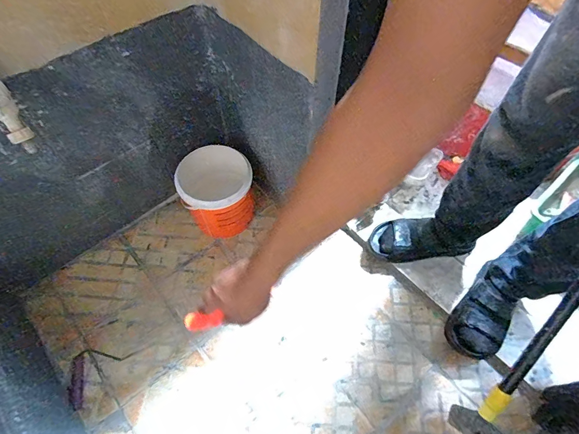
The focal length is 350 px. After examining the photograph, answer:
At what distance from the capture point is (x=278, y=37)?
617 millimetres

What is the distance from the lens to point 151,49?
74.8 cm

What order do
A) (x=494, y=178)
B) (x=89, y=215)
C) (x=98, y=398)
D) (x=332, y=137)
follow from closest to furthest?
(x=332, y=137), (x=494, y=178), (x=98, y=398), (x=89, y=215)

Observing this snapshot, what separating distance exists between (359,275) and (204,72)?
2.170ft

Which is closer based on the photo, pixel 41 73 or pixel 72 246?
pixel 41 73

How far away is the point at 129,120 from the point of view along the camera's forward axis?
2.724 feet

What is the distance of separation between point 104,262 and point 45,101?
0.46 m

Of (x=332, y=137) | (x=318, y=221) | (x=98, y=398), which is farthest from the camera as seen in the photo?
(x=98, y=398)

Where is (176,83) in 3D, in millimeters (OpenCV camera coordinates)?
(-270, -318, 843)

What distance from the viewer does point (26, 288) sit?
34.49 inches

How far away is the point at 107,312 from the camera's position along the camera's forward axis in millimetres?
905

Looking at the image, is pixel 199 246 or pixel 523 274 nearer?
pixel 523 274

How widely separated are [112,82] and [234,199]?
36.1cm

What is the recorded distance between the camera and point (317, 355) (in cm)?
86.2

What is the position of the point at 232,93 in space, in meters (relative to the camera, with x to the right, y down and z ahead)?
(-0.144, -0.313, 0.896)

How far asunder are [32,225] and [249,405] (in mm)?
655

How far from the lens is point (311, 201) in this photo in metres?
0.38

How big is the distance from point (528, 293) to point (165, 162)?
949 millimetres

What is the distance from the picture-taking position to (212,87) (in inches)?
35.14

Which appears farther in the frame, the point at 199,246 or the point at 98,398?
the point at 199,246

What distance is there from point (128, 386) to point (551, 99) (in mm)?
983

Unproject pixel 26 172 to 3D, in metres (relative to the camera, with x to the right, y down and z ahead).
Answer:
(-0.551, -0.094, 0.738)

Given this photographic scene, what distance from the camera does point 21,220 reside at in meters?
0.80
